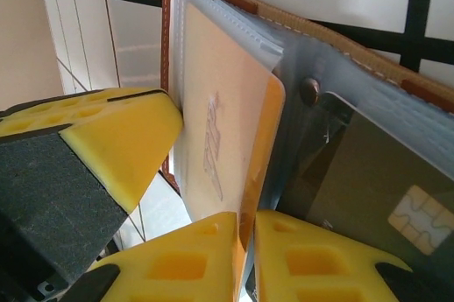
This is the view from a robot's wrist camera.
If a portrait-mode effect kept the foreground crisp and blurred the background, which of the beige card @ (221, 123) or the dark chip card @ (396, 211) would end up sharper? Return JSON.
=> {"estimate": "the dark chip card"}
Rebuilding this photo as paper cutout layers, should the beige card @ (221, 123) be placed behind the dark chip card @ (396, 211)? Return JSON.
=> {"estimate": "yes"}
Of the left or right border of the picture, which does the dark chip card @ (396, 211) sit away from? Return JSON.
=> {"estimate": "left"}
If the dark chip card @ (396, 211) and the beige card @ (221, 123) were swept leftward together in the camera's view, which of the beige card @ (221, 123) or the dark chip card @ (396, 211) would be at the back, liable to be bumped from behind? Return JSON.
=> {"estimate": "the dark chip card"}
